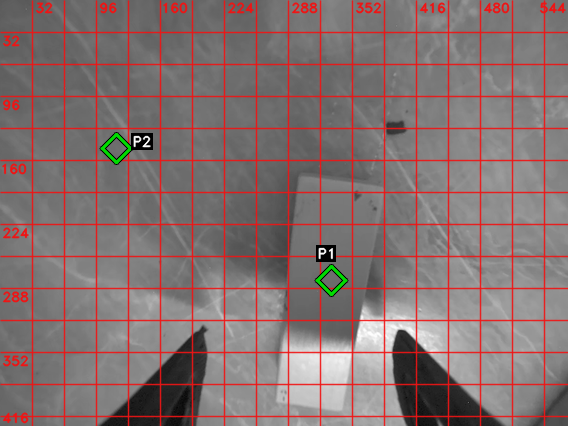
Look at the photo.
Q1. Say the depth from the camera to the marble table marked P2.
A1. around 9.4 cm

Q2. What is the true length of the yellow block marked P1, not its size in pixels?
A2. around 9.0 cm

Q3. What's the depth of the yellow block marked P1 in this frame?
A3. around 8.8 cm

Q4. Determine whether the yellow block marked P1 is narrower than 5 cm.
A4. yes

